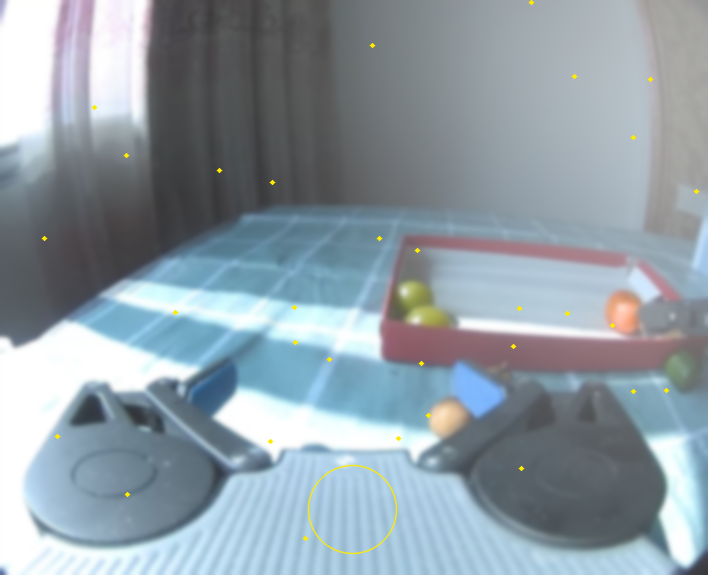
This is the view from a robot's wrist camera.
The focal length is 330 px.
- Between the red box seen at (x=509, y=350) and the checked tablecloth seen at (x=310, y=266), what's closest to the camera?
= red box
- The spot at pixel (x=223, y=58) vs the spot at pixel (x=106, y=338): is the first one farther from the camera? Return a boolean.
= True
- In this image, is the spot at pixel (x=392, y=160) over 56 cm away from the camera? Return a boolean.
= True
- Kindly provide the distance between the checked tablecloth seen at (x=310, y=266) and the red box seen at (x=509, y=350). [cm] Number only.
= 24.8
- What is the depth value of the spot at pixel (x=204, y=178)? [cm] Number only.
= 81.4
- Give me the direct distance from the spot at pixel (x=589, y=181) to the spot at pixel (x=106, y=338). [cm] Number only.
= 133.1
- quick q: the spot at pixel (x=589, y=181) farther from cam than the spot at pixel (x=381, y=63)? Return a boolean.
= False
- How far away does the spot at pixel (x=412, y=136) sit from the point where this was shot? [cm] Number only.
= 116.8
